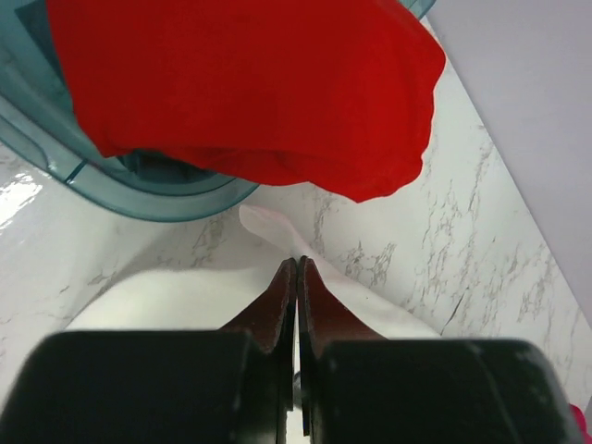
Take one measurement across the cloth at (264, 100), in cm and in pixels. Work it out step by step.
True span ≈ 21.3 cm
Opposite edges: (73, 100), (432, 100)
Apparent span = 432 − 73 = 359 px
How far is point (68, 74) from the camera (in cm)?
19.3
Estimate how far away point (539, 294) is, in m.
0.598
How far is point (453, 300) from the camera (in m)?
0.481
